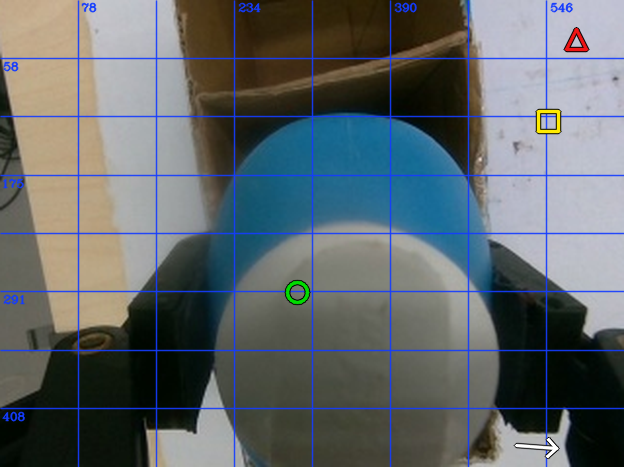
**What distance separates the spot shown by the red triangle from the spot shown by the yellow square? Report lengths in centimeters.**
That's roughly 5.5 cm.

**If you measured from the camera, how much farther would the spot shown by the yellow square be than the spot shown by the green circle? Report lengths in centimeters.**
Roughly 23.1 cm.

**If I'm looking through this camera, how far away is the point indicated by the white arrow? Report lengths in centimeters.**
Estimated at 32.3 cm.

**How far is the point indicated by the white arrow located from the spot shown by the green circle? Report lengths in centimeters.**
Straight line: 35.7 cm.

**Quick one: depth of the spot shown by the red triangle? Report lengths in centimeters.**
Somewhere near 28.4 cm.

